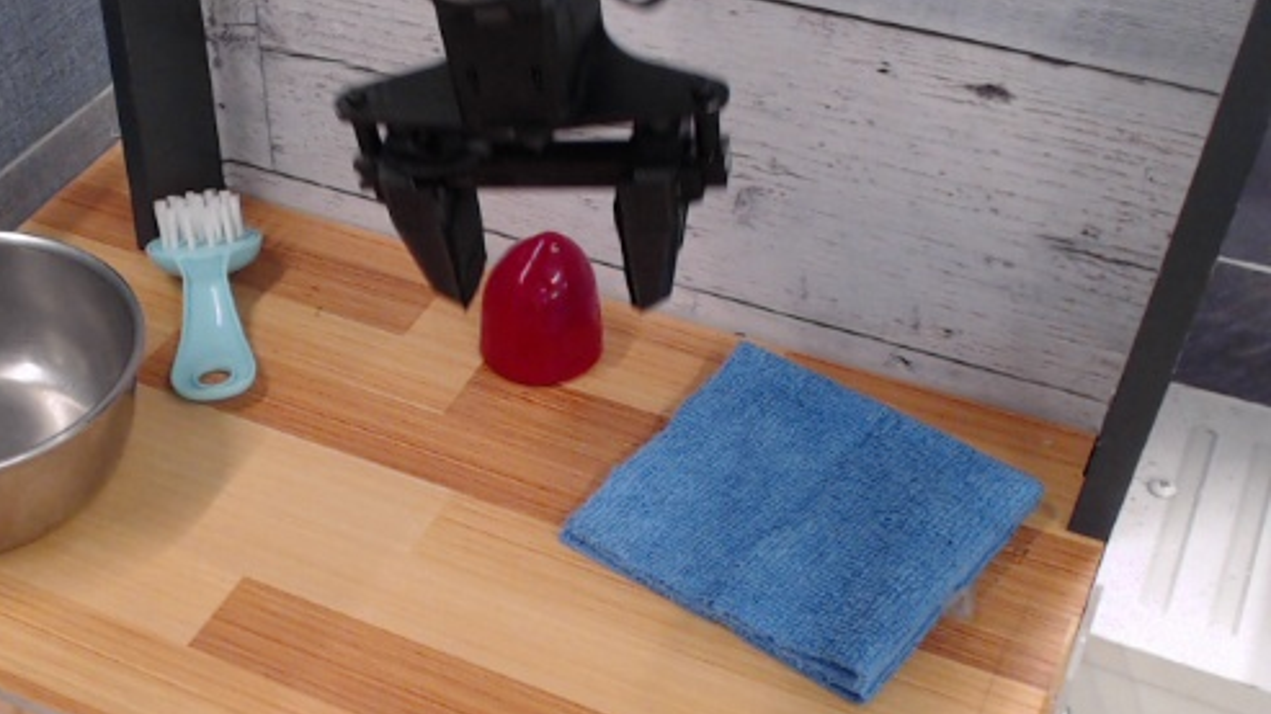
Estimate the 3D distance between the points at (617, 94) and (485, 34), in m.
0.040
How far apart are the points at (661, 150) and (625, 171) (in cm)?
1.1
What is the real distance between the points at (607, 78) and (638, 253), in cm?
4.7
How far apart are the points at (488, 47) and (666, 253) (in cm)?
7.6
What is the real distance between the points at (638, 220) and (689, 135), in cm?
2.8
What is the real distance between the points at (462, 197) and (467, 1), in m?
0.090
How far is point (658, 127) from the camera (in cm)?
40.1
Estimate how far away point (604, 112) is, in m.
0.392
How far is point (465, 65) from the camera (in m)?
0.384
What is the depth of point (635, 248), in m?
0.418
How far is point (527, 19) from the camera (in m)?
0.368
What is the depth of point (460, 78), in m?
0.388
